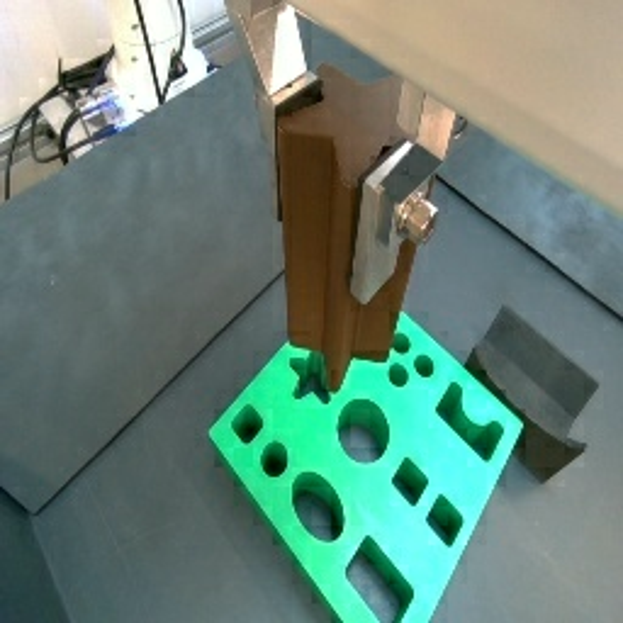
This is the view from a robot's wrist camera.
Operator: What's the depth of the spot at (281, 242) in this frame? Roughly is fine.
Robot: 52 centimetres
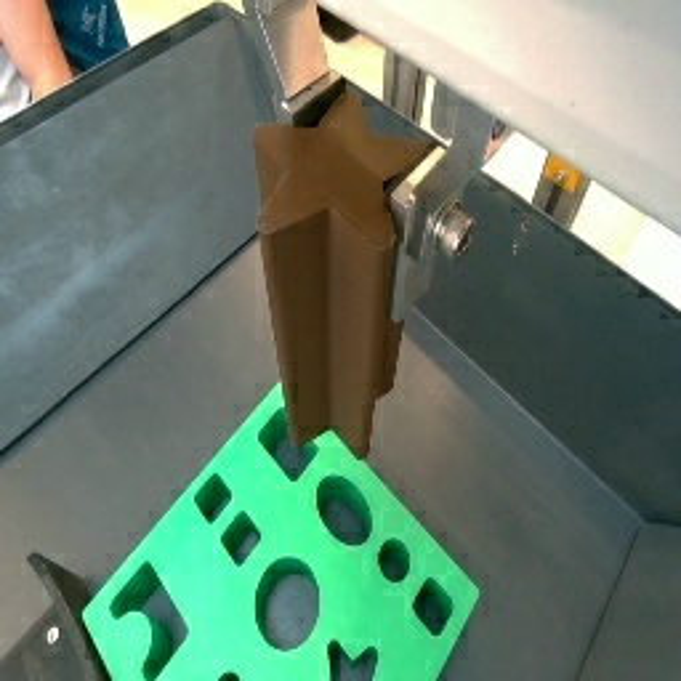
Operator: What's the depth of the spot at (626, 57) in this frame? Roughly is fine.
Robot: 6 centimetres
